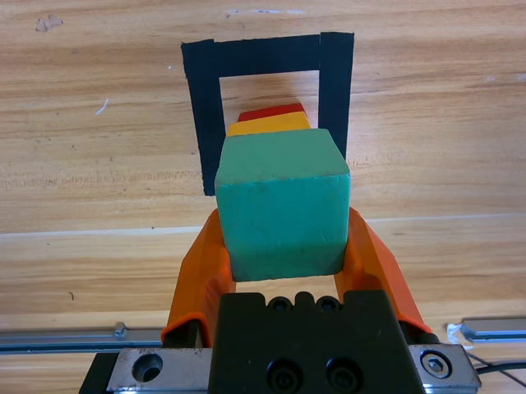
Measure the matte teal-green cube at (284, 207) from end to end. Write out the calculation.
Real size ≈ 5.3 cm
Edges: (278, 132), (290, 276)
Size in pixels = sqrt((290 - 278)^2 + (276 - 132)^2) = 144 px
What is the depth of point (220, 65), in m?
0.20
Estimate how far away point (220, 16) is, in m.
0.18
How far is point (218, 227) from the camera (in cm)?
11.9
